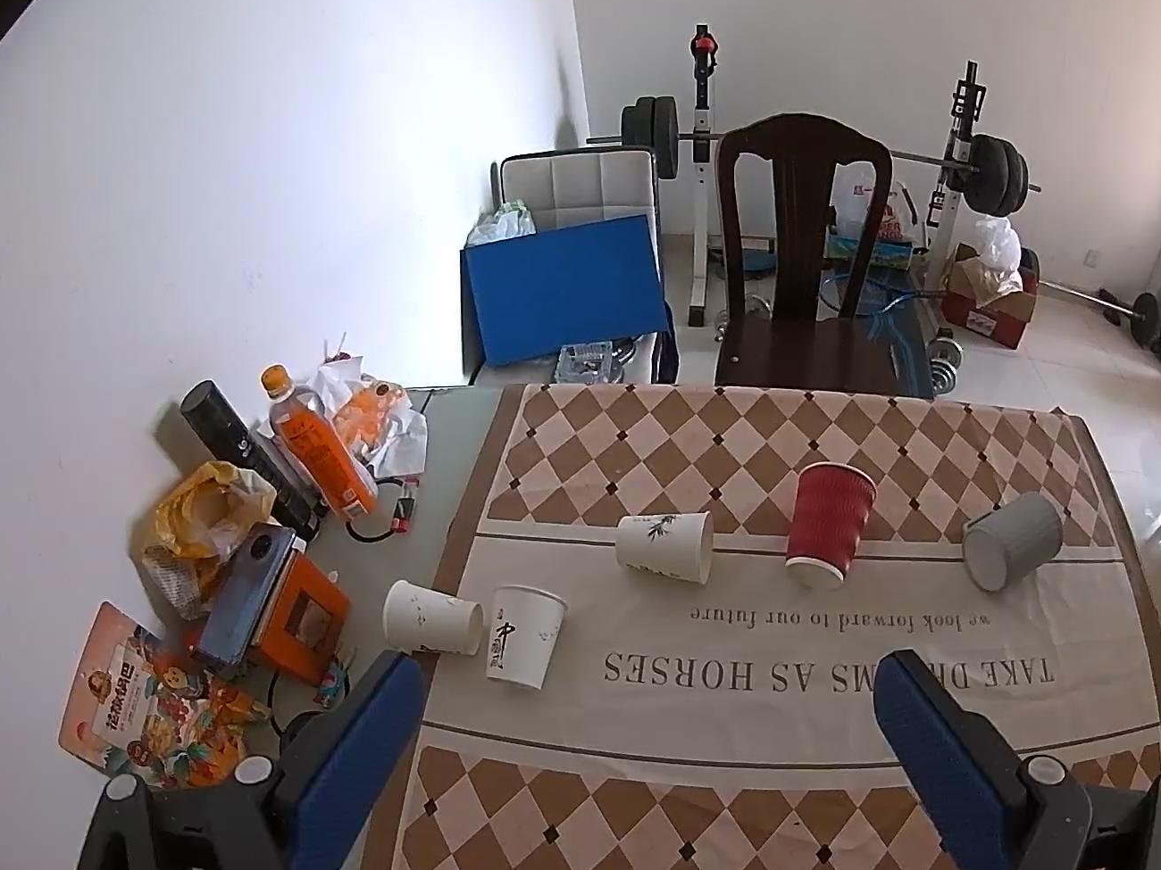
**If we moved the red ribbed cup at (831, 494) instead of the camera, which way sideways would it need to go to be horizontally centred in the photo?**
left

**the move from the white cup at (668, 542) to the red ribbed cup at (831, 494) in camera left/right, up/down, forward/back? Answer in centimeters.**
right 16.6, up 4.6, forward 0.3

